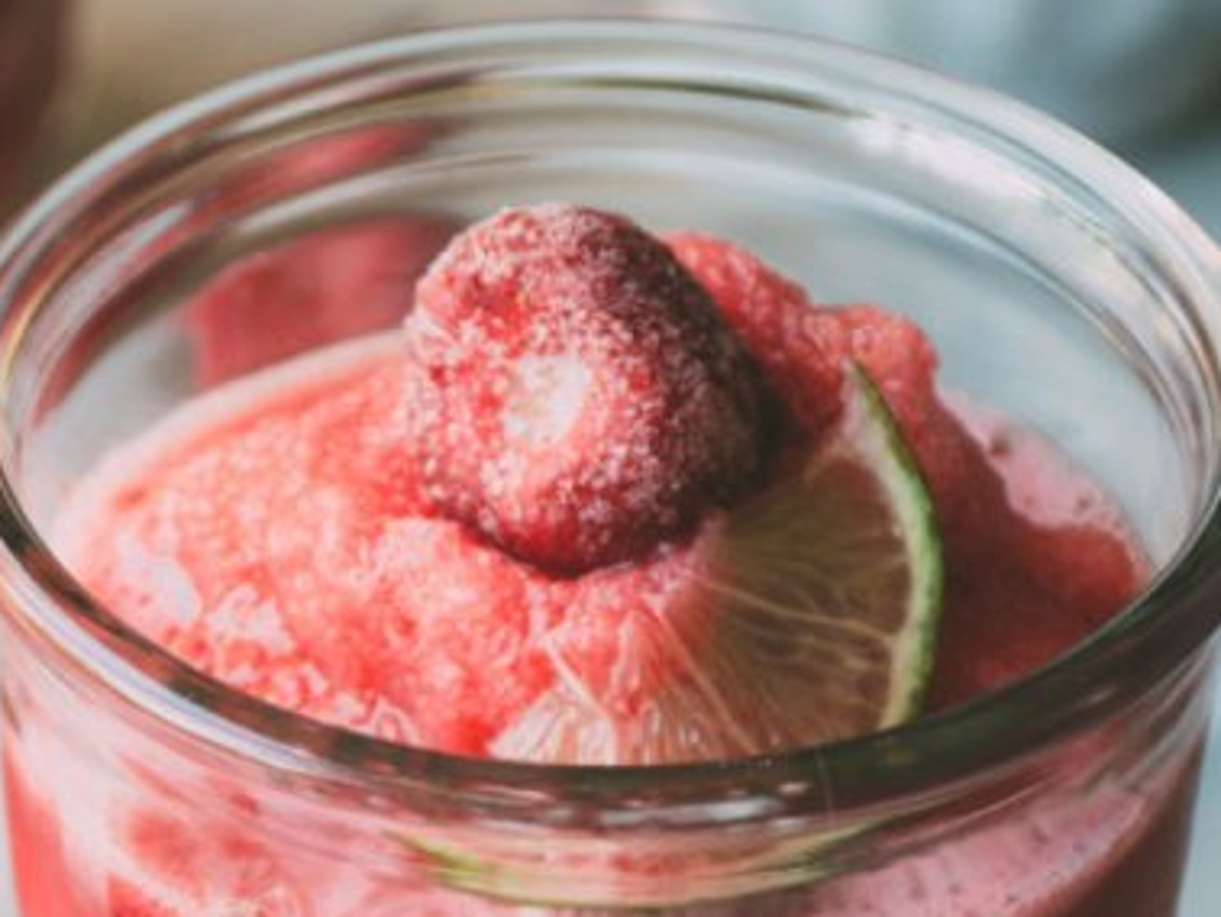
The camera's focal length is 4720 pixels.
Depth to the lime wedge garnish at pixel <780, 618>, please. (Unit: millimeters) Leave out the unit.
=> 327
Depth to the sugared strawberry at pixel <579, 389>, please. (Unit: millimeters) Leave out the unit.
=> 330
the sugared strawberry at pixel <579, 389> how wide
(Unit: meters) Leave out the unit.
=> 0.026
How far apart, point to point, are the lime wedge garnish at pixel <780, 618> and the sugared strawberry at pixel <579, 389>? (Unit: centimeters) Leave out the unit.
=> 2.1
